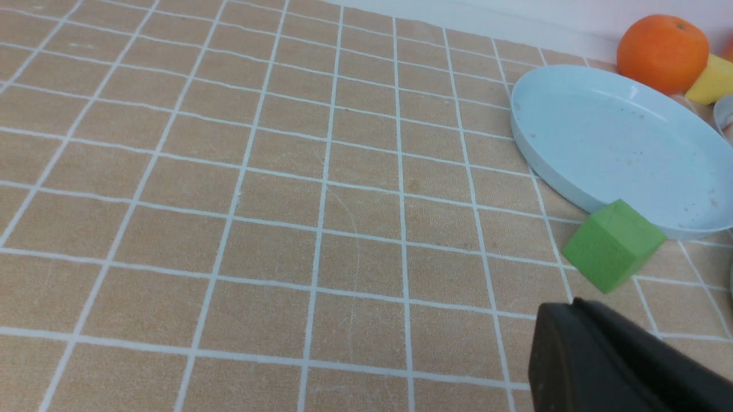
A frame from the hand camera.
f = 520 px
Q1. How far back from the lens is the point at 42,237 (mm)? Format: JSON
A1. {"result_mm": 244}

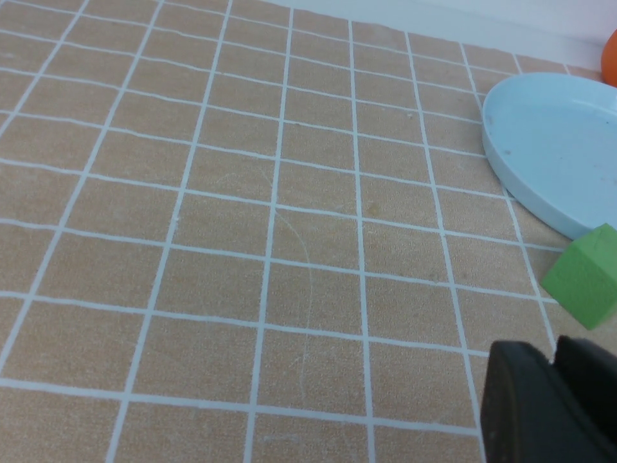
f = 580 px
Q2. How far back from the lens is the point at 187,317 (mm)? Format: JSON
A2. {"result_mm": 252}

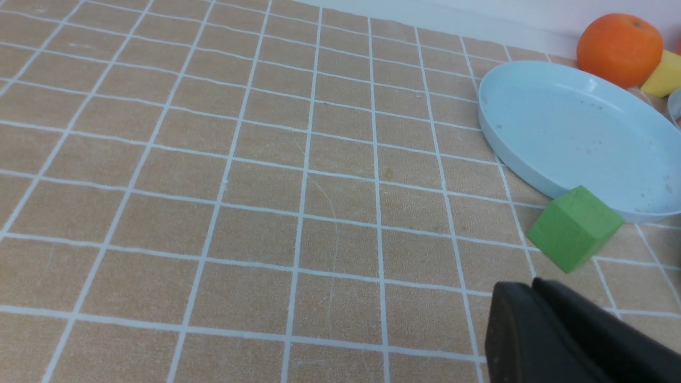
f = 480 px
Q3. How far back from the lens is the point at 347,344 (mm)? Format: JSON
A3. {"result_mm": 234}

